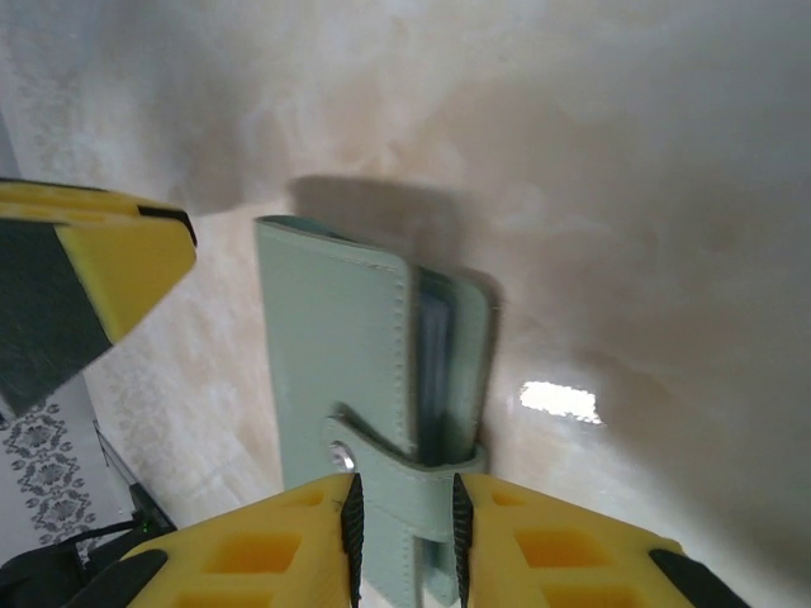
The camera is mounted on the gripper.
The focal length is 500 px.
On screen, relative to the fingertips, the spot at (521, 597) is lower.
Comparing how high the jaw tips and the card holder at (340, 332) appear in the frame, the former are lower.
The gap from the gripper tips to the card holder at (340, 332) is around 5 cm.
